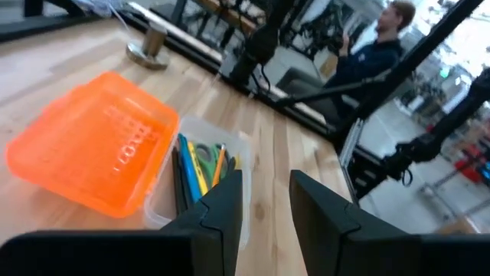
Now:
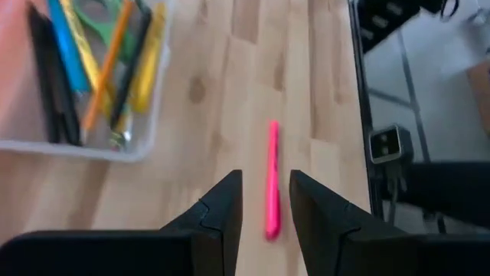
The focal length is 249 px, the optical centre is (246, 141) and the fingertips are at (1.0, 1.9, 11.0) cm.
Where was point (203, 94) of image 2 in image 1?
[263, 214]
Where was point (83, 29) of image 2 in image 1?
[199, 164]
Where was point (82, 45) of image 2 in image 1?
[199, 173]
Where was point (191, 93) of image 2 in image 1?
[256, 213]
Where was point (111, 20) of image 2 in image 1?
[212, 161]
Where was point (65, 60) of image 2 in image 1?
[190, 181]
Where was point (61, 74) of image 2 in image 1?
[187, 188]
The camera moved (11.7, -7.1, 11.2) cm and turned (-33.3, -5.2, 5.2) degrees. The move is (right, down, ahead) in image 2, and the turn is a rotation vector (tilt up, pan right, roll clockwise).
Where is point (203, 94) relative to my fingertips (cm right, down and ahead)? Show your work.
Match in image 1: (263, 214)
Lens distortion: small
Corrected for the turn = (263, 214) rotated by (33.3, 5.2, -5.2) degrees = (287, 62)
Disparity in x = 287 - 203 = 84 px
Pixels from centre = 287 - 246 = 41 px
Depth = (focal length * move right - pixels from centre * move ahead) / disparity = (249 * 11.7 - 41 * 11.2) / 84 = (2913.3 - 459.2) / 84 = 2454.1 / 84 = 29.2 cm
Right of the camera = (x - centre x) * depth / focal length = (203 - 246) * 29.2 / 249 = -5.0 cm
Down from the camera = (y - centre y) * depth / focal length = (94 - 141) * 29.2 / 249 = -5.5 cm
Offset = (right, down, depth) - fingertips = (-5.0, -5.5, 29.2) - (1.0, 1.9, 11.0) = (-6.0, -7.4, 18.2) cm
Between the fingers? no
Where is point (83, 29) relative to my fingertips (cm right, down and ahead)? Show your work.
Match in image 1: (199, 164)
Lens distortion: small
Corrected for the turn = (199, 164) rotated by (33.3, 5.2, -5.2) degrees = (214, 13)
Disparity in x = 214 - 83 = 131 px
Pixels from centre = 214 - 246 = -32 px
Depth = (focal length * move right - pixels from centre * move ahead) / disparity = (249 * 11.7 - (-32) * 11.2) / 131 = (2913.3 - (-358.4)) / 131 = 3271.7 / 131 = 25.0 cm
Right of the camera ≈ -16.6 cm
Down from the camera ≈ -11.4 cm
Offset = (right, down, depth) - fingertips = (-16.6, -11.4, 25.0) - (1.0, 1.9, 11.0) = (-17.6, -13.3, 14.0) cm
Between the fingers? no
